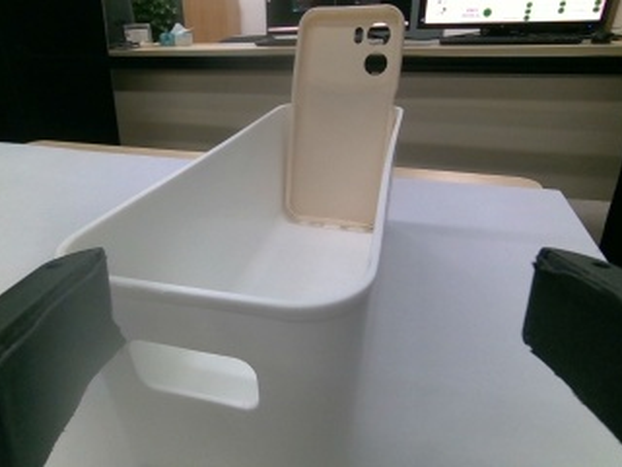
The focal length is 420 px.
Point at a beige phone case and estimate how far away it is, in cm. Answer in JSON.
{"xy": [341, 92], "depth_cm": 33.4}
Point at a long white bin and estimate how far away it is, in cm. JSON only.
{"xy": [241, 283], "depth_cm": 27.9}
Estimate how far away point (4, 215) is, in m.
0.399
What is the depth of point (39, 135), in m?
1.551
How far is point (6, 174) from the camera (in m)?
0.509
